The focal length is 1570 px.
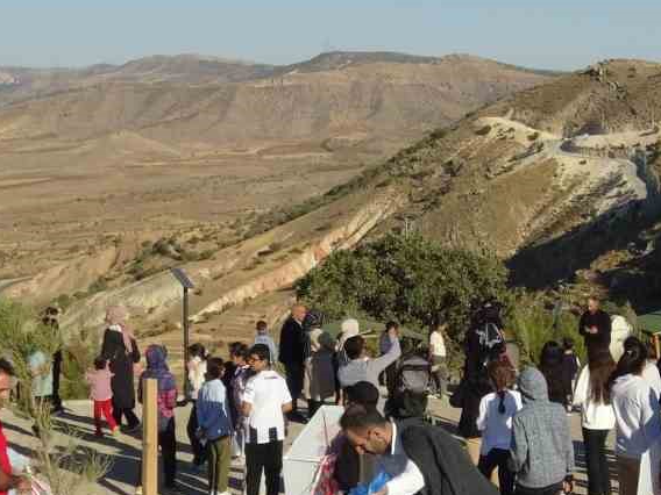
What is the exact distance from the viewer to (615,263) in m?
76.1

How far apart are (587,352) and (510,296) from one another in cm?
2979

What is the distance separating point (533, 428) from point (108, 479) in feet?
22.8

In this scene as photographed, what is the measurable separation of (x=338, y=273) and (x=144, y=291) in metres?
22.5

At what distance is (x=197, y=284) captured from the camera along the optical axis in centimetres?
7617

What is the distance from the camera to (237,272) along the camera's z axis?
260 feet

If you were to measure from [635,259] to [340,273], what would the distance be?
3082 centimetres

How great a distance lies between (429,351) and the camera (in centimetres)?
1974

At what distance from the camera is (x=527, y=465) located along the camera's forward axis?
10180 millimetres

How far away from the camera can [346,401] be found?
15682 millimetres

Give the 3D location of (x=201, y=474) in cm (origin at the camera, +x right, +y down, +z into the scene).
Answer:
(-131, 233, 1623)

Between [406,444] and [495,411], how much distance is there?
12.6ft

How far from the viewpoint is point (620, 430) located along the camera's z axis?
37.0ft

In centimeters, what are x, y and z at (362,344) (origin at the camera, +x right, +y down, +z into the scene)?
(32, 95, 1546)

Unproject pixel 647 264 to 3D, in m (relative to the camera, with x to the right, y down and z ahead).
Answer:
(15.01, 0.76, 73.65)

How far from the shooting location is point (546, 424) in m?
10.2

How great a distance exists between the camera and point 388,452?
793 centimetres

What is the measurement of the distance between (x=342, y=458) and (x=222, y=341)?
1887 inches
